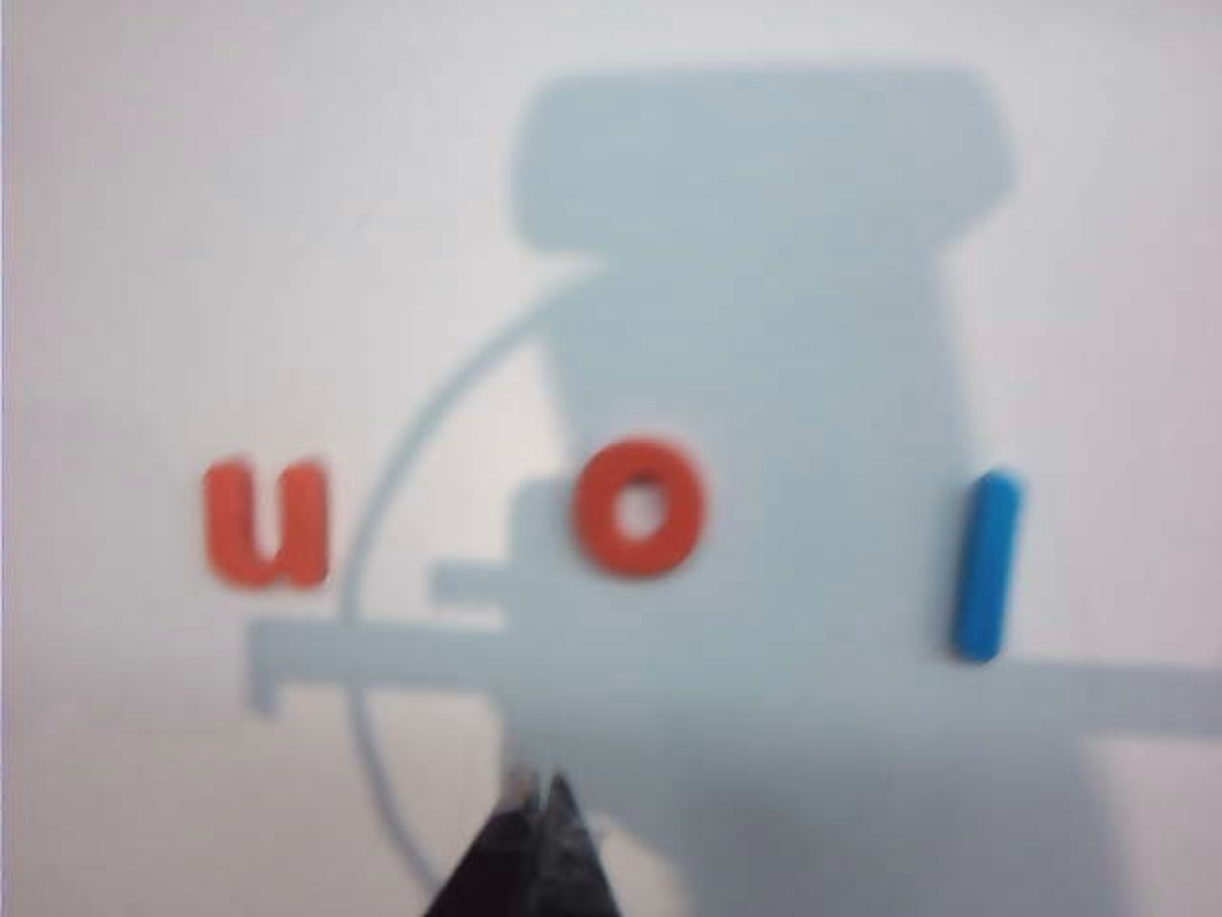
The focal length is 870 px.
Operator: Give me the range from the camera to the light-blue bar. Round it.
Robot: ~6 in
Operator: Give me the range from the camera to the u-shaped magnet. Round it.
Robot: ~7 in
